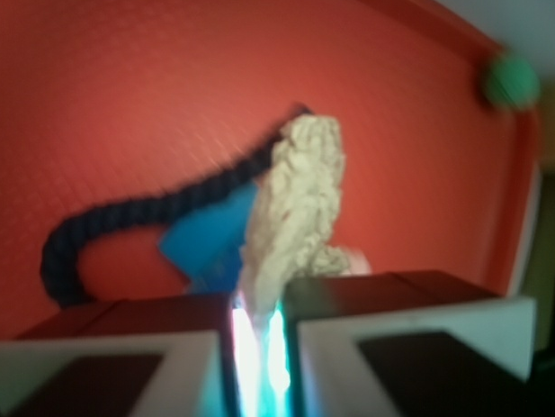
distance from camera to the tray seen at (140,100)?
about 15.7 cm
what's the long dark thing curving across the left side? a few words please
a dark braided rope
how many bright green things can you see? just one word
one
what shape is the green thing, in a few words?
round, like a ball
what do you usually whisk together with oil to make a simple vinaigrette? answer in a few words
vinegar
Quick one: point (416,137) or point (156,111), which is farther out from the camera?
point (416,137)
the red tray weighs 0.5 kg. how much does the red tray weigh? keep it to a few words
0.5 kg
